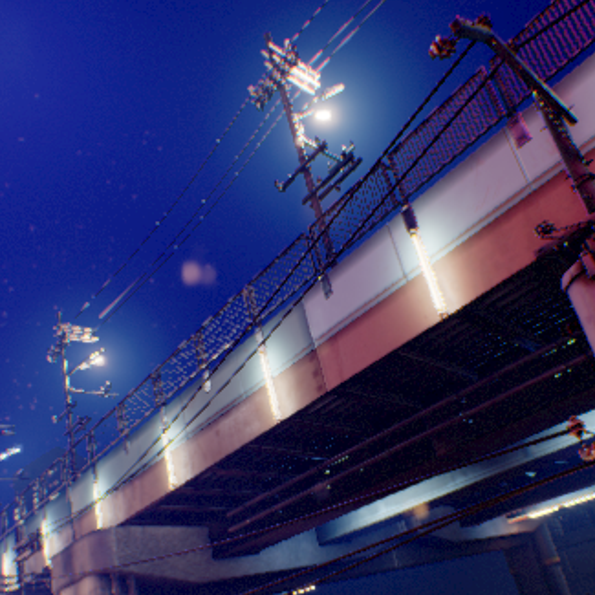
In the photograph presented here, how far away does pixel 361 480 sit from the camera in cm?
1596

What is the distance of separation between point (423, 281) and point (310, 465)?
27.7ft

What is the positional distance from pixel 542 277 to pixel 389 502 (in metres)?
13.4

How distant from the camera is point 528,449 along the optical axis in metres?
18.0

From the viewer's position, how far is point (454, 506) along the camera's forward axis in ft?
103

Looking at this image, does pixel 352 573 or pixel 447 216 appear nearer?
pixel 447 216

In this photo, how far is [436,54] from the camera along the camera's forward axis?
18.9 feet

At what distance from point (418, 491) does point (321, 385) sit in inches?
395

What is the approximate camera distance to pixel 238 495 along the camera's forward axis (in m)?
18.5

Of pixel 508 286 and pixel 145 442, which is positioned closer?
pixel 508 286

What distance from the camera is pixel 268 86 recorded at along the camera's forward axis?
17739 millimetres

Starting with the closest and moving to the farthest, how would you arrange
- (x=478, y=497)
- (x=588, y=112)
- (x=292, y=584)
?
(x=588, y=112)
(x=292, y=584)
(x=478, y=497)

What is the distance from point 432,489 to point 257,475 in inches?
281

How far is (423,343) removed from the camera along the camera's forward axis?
12.4m

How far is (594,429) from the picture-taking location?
16.7 metres

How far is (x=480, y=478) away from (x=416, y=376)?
7.67 metres

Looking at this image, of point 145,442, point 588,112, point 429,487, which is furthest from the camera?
point 429,487

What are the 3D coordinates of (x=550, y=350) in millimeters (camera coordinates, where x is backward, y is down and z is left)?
(-12502, 1222, -5523)

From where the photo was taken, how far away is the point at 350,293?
1296cm

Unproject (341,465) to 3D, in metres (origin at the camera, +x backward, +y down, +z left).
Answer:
(-16.65, 5.04, -1.34)

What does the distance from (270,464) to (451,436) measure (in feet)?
19.4

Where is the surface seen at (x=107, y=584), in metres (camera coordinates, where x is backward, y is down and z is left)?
(-17.95, 9.41, 6.19)
